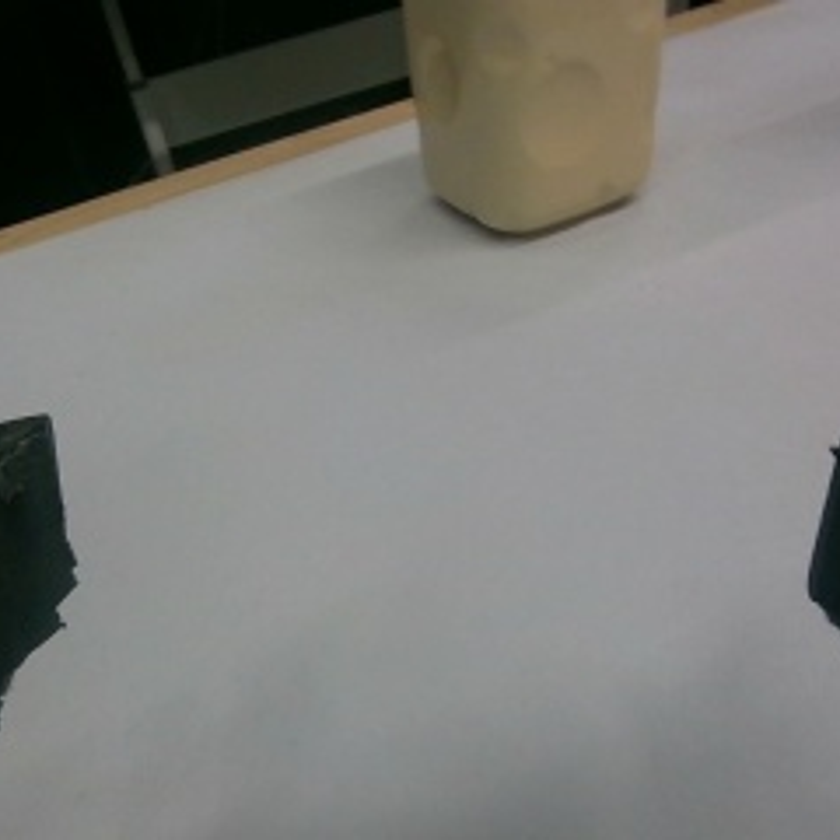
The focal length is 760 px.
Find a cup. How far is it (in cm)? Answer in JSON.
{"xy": [533, 110], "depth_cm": 28.3}
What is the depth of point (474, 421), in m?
0.238
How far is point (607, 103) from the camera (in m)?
0.294
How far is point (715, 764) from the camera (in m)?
0.149
